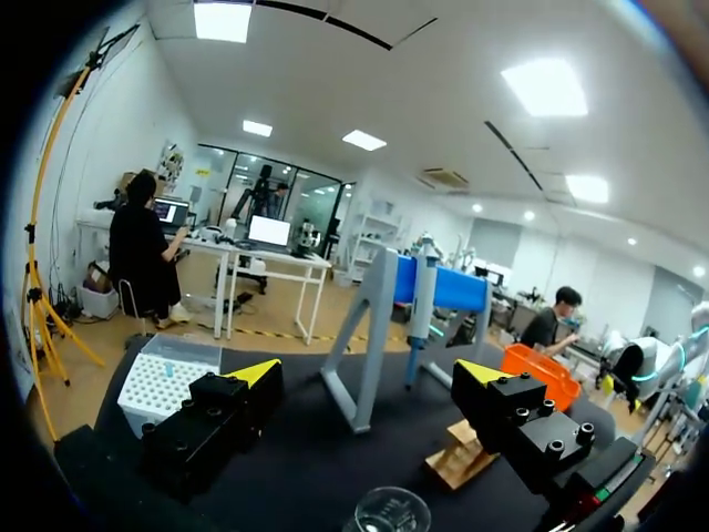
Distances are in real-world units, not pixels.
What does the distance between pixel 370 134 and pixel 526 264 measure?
4.48 metres

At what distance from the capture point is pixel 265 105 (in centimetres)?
266.5

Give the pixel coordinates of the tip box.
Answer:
(167,376)

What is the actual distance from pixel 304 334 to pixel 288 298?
1.03 meters

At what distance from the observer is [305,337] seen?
205.8 centimetres

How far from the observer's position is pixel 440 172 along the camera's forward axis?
388.4 cm

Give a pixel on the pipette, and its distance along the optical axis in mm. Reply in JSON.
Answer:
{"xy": [420, 324], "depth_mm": 323}

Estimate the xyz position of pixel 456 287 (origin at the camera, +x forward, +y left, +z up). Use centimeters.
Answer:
(40.3, -16.4, -1.8)

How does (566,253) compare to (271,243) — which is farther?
(566,253)

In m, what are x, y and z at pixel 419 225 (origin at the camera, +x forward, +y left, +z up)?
(5.528, -1.293, 1.261)

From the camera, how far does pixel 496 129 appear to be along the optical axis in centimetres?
189.8

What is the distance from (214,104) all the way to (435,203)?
5416mm

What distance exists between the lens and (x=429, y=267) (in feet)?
1.06

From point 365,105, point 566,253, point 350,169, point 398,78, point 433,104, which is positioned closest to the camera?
point 398,78

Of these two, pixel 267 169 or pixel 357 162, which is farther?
pixel 357 162

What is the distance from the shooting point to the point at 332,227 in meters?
6.04

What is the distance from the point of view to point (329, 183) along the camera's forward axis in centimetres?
579.4

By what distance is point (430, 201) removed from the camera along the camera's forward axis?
5.51 m

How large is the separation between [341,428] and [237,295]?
268.2 centimetres
